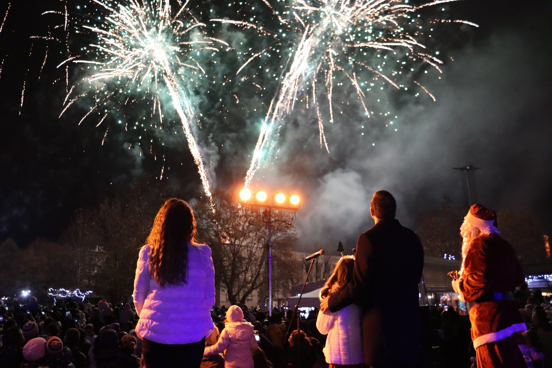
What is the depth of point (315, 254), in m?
4.547
